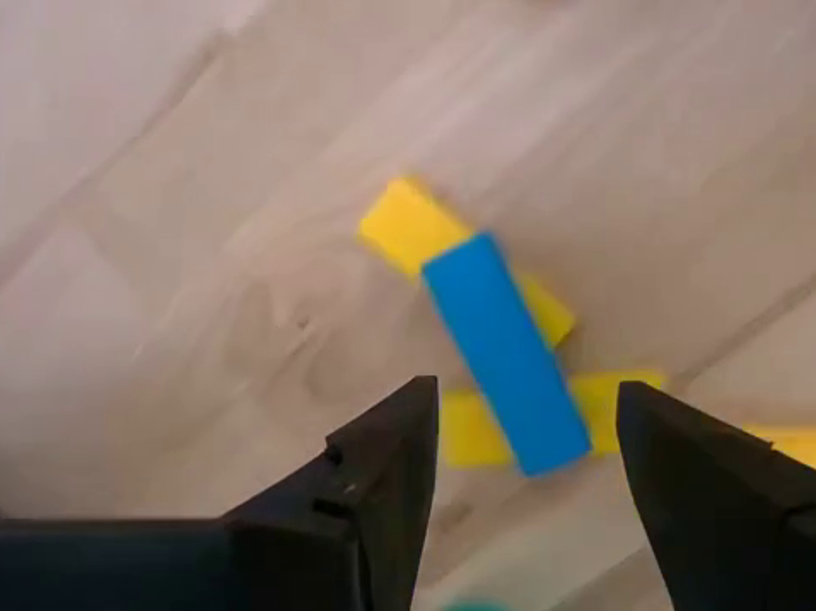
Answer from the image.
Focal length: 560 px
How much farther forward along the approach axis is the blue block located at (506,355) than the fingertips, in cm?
6.9 cm
